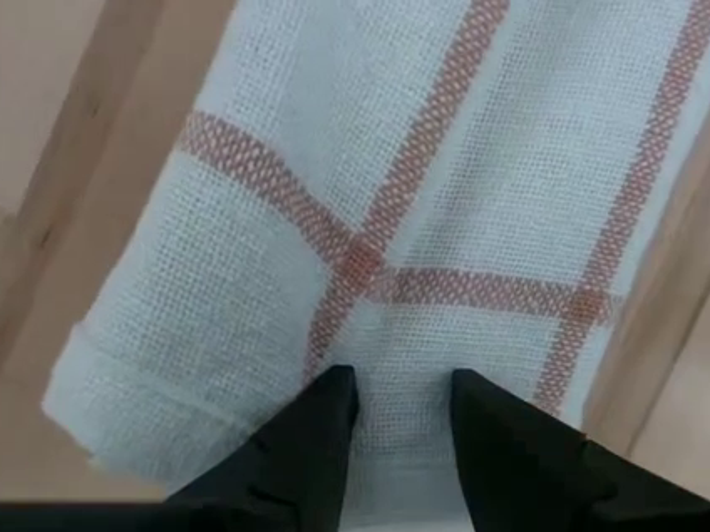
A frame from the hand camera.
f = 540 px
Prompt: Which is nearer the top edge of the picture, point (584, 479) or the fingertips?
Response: the fingertips

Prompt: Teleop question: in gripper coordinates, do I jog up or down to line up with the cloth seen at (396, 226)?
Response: up

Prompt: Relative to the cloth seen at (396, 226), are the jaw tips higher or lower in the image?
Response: lower

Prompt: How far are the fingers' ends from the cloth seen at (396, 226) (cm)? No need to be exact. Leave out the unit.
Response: 4

